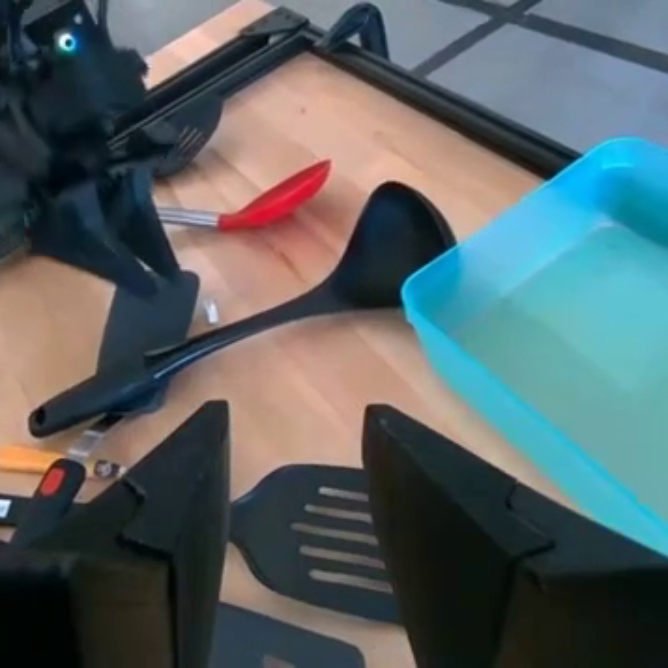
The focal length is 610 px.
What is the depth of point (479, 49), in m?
2.039
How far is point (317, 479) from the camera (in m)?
0.353
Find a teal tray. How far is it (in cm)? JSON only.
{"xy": [642, 332], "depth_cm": 36.6}
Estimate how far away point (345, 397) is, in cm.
40.5
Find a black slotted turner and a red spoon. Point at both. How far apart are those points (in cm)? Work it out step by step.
Black slotted turner: pixel (305, 528), depth ≈ 33.8 cm
Red spoon: pixel (277, 197), depth ≈ 51.0 cm
Offset across the image ≈ 22.1 cm
Depth offset = 51.0 - 33.8 = 17.2 cm
Total distance = sqrt(offset across the image^2 + depth offset^2) = sqrt(22.1^2 + 17.2^2) = 28.0 cm
